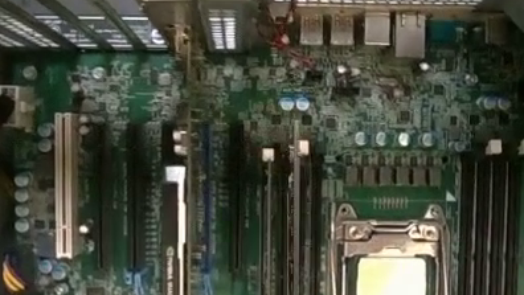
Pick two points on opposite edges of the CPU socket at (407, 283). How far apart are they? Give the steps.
True size ≈ 7.5 cm
Opposite edges: (330, 283), (449, 283)
Size in pixels = 449 − 330 = 119 px
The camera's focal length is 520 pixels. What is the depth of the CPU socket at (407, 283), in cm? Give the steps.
Depth = focal length × true size ÷ size in pixels = 520 × 7.5 ÷ 119 = 32.8 cm
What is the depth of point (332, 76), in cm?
31.9
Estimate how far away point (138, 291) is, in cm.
30.9
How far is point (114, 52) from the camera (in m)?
0.315
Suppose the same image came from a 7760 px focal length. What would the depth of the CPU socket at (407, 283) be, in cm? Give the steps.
Depth = focal length × true size ÷ size in pixels = 7760 × 7.5 ÷ 119 = 489.1 cm
